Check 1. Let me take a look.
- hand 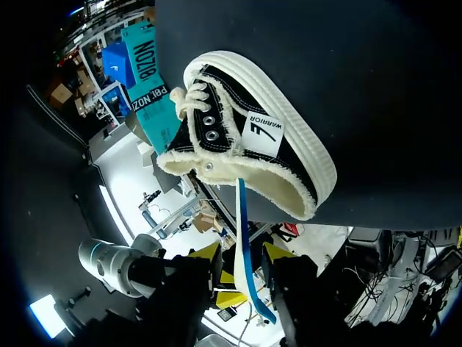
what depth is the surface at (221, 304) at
roughly 13.7 centimeters

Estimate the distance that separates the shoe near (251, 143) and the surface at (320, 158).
roughly 6.9 centimeters

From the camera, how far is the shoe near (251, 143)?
roughly 13.0 centimeters

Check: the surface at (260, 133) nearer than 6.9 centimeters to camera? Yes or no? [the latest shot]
no

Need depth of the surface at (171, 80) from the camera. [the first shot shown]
roughly 41.7 centimeters

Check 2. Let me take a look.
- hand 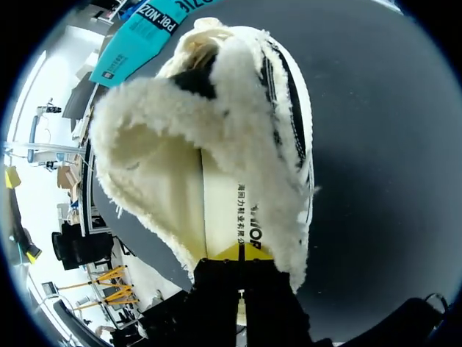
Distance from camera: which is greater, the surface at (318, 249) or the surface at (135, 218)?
the surface at (135, 218)

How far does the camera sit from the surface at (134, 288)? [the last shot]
roughly 174.8 centimeters

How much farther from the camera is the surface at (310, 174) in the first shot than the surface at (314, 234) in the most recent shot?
2.5 centimeters

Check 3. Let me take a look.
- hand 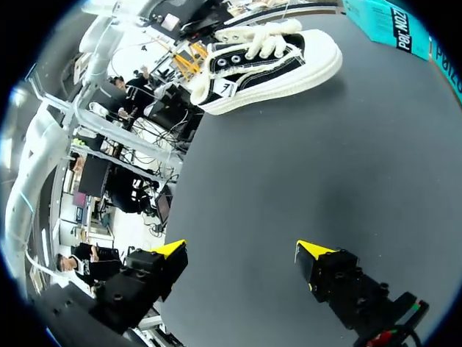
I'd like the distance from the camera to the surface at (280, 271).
roughly 15.4 centimeters

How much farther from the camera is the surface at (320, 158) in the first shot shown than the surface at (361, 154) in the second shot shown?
4.1 centimeters

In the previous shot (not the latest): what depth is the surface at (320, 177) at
roughly 10.6 centimeters

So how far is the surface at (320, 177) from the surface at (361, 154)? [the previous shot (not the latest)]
roughly 4.3 centimeters

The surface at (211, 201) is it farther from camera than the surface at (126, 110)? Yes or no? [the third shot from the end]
no

